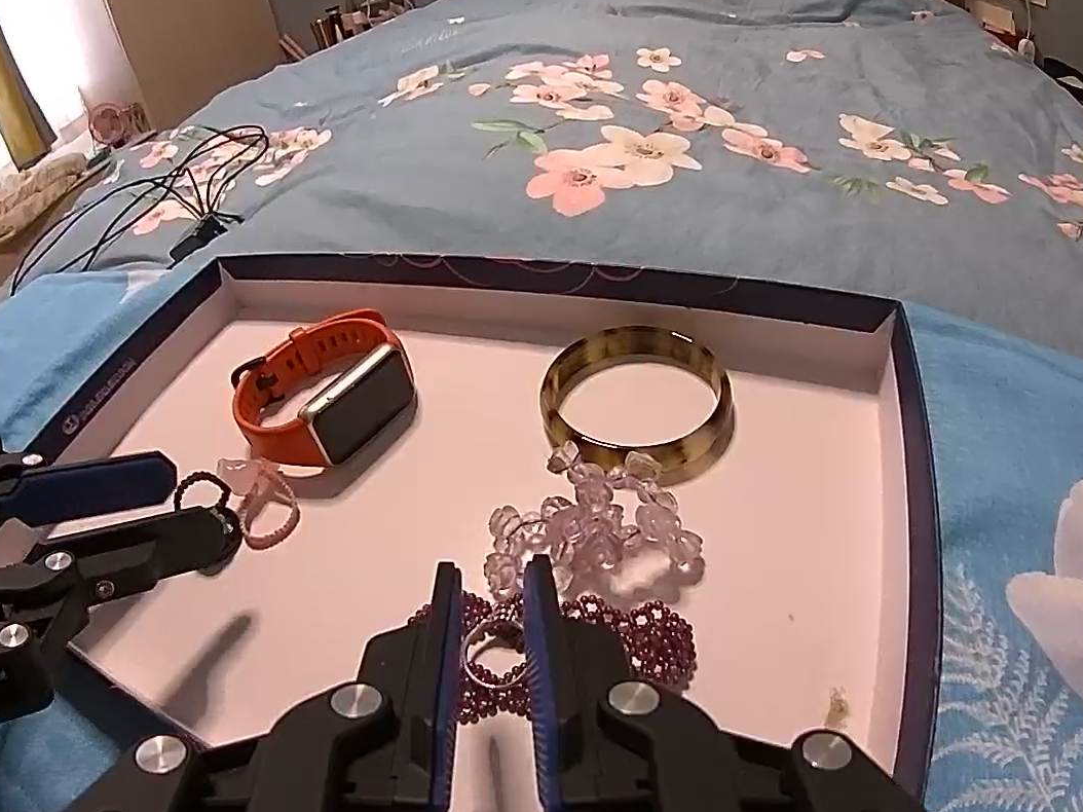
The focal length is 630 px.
Q: The orange watch gets reached by a sideways scan starting at the image centre if the scan goes which way, right or left?
A: Left
Q: Is less or more of the orange watch found on the photo's left half than on its right half?
A: More
Q: To centre the tray at pixel (817, 593) by trimming the frame, which side should I trim, left or right?
A: Left
